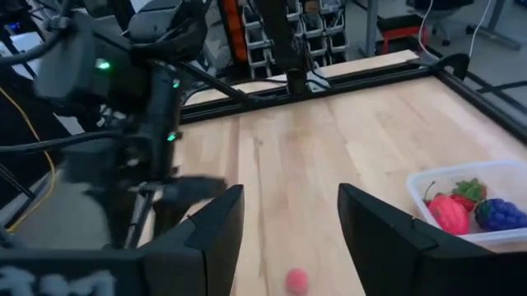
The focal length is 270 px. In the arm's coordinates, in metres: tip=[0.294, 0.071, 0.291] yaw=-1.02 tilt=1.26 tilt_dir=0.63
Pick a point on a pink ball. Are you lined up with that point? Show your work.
Pink ball: pixel (297, 275)
Going straight down, the gripper lands: below the image
Offset right in the image ≈ -0.029 m
Offset up in the image ≈ 0.107 m
Image right, in the arm's axes = (cos(yaw), sin(yaw)) = (cos(-1.02), sin(-1.02)) = (0.523, -0.852)
Image up, in the arm's axes = (-sin(yaw), cos(yaw)) = (0.852, 0.523)
Move = offset right * image right + offset up * image up = -0.029 * (0.523, -0.852) + 0.107 * (0.852, 0.523) = (0.076, 0.081) m
Goal = tip + move = (0.294, 0.071) + (0.076, 0.081) = (0.370, 0.152) m
Length of the move = sqrt(0.076^2 + 0.081^2) = 0.111 m
Lined up (within 0.02 m)? 0.111 >= 0.02, so no
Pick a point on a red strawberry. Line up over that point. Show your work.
Red strawberry: pixel (467, 204)
Going straight down, the gripper lands: below the image
Offset right in the image ≈ 0.229 m
Offset up in the image ≈ 0.178 m
Image right, in the arm's axes = (cos(yaw), sin(yaw)) = (cos(-1.02), sin(-1.02)) = (0.523, -0.852)
Image up, in the arm's axes = (-sin(yaw), cos(yaw)) = (0.852, 0.523)
Move = offset right * image right + offset up * image up = 0.229 * (0.523, -0.852) + 0.178 * (0.852, 0.523) = (0.271, -0.102) m
Goal = tip + move = (0.294, 0.071) + (0.271, -0.102) = (0.565, -0.031) m
Length of the move = sqrt(0.271^2 + (-0.102)^2) = 0.290 m
Lined up before the move (within 0.02 m)? 0.290 >= 0.02, so no
